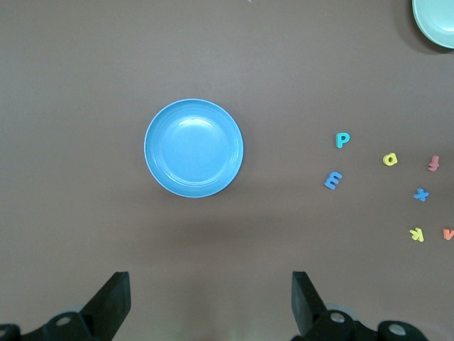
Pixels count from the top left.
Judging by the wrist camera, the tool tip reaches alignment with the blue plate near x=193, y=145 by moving up.
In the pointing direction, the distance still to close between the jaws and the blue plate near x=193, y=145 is 41.2 cm.
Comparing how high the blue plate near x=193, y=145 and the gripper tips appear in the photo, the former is higher.
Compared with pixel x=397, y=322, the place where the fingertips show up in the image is higher.
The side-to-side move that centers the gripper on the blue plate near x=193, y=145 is 6.4 cm to the left.
